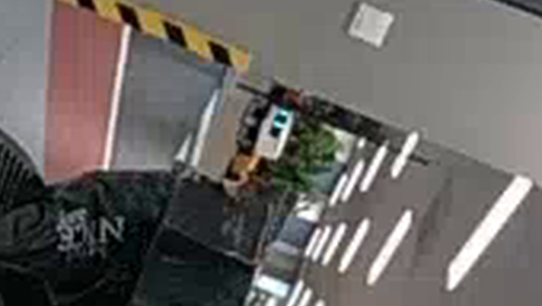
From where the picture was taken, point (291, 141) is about 10.46 meters away.
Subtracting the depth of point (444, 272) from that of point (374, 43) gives -2.78 meters.
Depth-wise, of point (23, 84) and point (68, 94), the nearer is point (23, 84).
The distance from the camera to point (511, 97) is 2.48 meters.
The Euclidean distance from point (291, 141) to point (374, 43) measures 7.98 meters.
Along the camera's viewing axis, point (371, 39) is 2.49 meters out.
